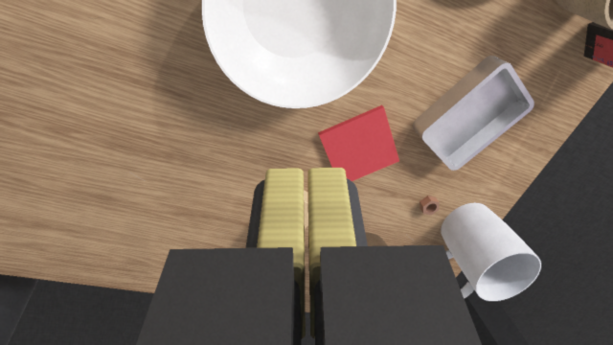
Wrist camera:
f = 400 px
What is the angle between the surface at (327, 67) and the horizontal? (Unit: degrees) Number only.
37

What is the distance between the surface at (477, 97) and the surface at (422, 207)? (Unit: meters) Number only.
0.135

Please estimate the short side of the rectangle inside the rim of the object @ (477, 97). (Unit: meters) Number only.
0.058

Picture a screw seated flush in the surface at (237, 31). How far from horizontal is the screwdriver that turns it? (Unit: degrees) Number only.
58

